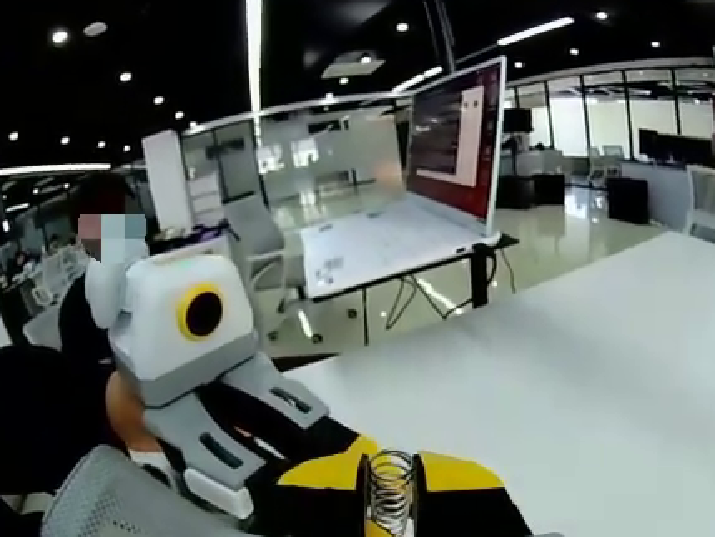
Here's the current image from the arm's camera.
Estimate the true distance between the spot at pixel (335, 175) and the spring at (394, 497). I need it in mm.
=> 5666 mm
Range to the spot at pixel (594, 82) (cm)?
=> 394.9 cm
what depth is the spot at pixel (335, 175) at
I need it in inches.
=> 217.8 in
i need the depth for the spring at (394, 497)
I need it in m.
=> 0.102 m
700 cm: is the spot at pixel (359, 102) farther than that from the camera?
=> no
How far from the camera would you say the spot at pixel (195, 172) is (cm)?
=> 532.6 cm
